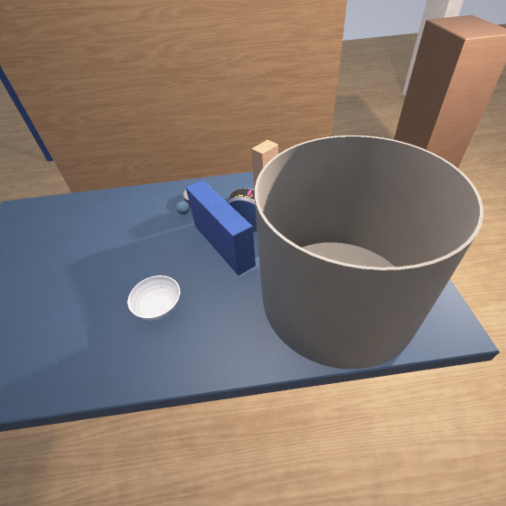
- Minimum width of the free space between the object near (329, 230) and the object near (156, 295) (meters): 0.129
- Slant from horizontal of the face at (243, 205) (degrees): 89
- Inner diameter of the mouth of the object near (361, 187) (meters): 0.241
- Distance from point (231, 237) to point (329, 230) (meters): 0.188
